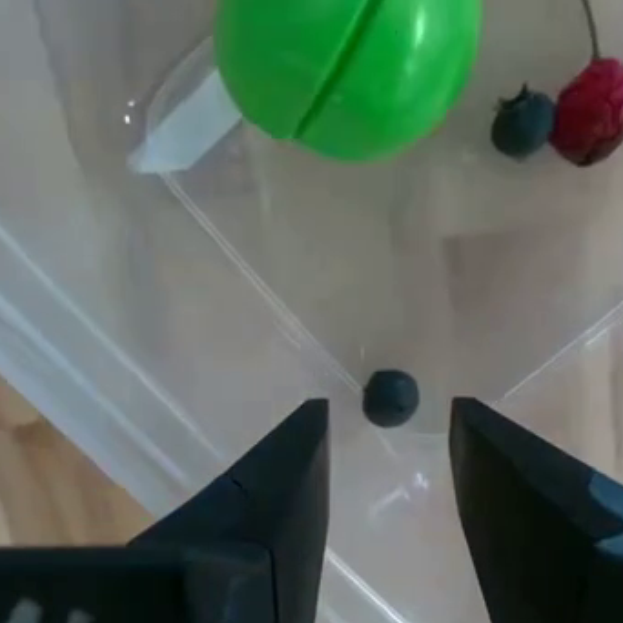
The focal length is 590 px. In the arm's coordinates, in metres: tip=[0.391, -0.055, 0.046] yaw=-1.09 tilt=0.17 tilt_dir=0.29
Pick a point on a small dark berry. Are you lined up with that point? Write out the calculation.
Small dark berry: at (388, 394)
Going straight down, the gripper lands at: (367, 352)
Error right in the picture ≈ 0.007 m
Error up in the picture ≈ -0.011 m
Picture right, in the arm's axes = (cos(yaw), sin(yaw)) = (cos(-1.09), sin(-1.09)) = (0.462, -0.887)
Picture up, in the arm's axes = (-sin(yaw), cos(yaw)) = (0.887, 0.462)
Move = error right × picture right + error up × picture up = 0.007 × (0.462, -0.887) + (-0.011) × (0.887, 0.462) = (-0.007, -0.011) m
Goal = tip + move = (0.391, -0.055) + (-0.007, -0.011) = (0.384, -0.066) m
Distance to move = √((-0.007)² + (-0.011)²) = 0.013 m
Lined up (within 0.02 m)? 0.013 < 0.02, so yes
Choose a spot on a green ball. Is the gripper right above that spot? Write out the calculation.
Green ball: at (348, 59)
Going straight down, the gripper lands at: (367, 352)
Error right in the picture ≈ -0.007 m
Error up in the picture ≈ 0.066 m
Picture right, in the arm's axes = (cos(yaw), sin(yaw)) = (cos(-1.09), sin(-1.09)) = (0.462, -0.887)
Picture up, in the arm's axes = (-sin(yaw), cos(yaw)) = (0.887, 0.462)
Move = error right × picture right + error up × picture up = -0.007 × (0.462, -0.887) + 0.066 × (0.887, 0.462) = (0.055, 0.037) m
Goal = tip + move = (0.391, -0.055) + (0.055, 0.037) = (0.446, -0.018) m
Distance to move = √(0.055² + 0.037²) = 0.066 m
Lined up (within 0.02 m)? 0.066 ≥ 0.02, so no
